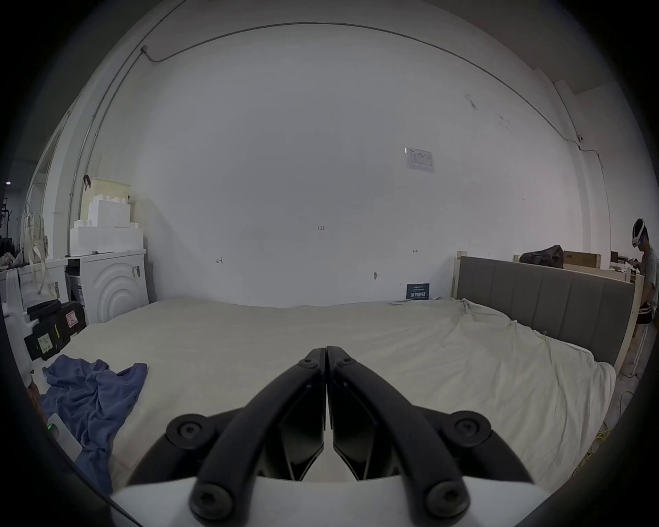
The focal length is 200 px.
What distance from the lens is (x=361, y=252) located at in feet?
3.854

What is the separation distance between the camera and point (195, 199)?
3.471 feet

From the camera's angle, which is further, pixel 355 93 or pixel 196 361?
pixel 355 93

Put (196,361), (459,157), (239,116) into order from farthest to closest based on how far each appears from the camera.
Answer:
1. (459,157)
2. (239,116)
3. (196,361)

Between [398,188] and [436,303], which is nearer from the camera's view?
[436,303]

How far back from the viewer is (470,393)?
0.348 metres

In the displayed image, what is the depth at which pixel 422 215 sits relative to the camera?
1180 mm

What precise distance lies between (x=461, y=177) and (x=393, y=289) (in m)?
1.010

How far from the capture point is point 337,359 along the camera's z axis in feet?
0.291

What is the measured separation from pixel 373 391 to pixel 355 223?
1139 mm

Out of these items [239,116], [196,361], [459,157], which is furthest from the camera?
[459,157]

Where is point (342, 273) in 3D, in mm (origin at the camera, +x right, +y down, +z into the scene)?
(74, 58, 1178)

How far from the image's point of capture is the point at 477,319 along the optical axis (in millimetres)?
741

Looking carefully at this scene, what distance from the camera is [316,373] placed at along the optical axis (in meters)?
0.078

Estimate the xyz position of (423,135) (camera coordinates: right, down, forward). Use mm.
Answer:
(678, -934, 1118)

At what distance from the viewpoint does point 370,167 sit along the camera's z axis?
1.122m

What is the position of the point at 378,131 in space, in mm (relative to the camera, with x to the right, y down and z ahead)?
(325, -889, 1096)

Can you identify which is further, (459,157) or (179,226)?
(459,157)

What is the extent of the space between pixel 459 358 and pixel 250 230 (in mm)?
1208

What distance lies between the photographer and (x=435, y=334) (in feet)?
2.257

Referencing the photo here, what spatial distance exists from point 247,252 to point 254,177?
465mm

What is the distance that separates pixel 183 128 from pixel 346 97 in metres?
1.257

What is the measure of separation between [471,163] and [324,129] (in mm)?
1180
